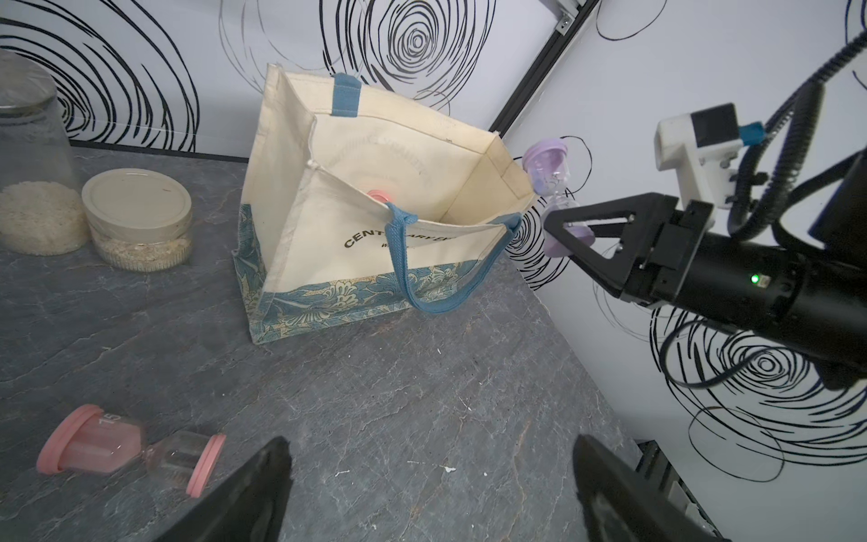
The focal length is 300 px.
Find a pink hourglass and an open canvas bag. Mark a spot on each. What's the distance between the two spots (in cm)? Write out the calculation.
Pink hourglass: pixel (130, 446), depth ≈ 23.7 cm
Open canvas bag: pixel (329, 225), depth ≈ 26.7 cm
Offset in the image plane ≈ 22.1 cm
Depth offset = 26.7 − 23.7 = 3.0 cm
Distance = √(offset in the image plane² + depth offset²) = √(22.1² + 3.0²) = 22.3 cm
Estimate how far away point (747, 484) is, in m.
0.528
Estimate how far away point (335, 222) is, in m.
0.269
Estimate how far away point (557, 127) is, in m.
0.691
